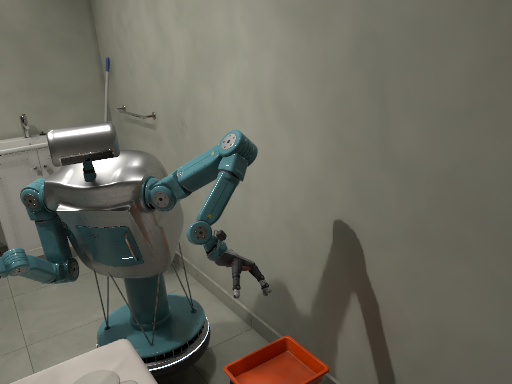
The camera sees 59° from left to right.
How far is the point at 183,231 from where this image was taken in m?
2.78

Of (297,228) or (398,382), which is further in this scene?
(297,228)

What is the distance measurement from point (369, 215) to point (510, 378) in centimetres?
54.7

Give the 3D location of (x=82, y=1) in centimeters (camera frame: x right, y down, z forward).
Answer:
(-123.8, -135.9, 323.0)

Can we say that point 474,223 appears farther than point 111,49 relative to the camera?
No

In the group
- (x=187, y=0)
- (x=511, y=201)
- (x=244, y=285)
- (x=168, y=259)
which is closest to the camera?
(x=511, y=201)

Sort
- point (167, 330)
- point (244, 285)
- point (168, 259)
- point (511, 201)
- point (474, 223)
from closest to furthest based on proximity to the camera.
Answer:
1. point (511, 201)
2. point (474, 223)
3. point (168, 259)
4. point (167, 330)
5. point (244, 285)

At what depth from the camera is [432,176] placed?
115.6 cm

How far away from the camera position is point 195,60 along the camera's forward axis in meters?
2.10

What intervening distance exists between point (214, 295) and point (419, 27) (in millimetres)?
1885

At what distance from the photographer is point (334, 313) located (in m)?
1.66

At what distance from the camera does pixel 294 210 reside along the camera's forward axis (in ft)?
5.63

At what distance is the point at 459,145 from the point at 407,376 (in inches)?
30.07

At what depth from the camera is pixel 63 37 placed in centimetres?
321.5

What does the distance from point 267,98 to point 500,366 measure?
1.12 m

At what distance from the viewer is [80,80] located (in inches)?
131.49

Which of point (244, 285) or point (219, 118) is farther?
point (244, 285)

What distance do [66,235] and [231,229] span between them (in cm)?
78.9

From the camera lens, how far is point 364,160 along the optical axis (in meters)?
1.34

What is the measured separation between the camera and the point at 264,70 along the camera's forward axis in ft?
5.46

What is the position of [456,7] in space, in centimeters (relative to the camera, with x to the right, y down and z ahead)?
(44.2, -40.7, 99.8)

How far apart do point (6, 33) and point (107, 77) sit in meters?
0.69

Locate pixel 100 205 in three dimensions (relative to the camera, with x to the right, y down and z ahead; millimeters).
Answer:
(-509, 44, 1483)
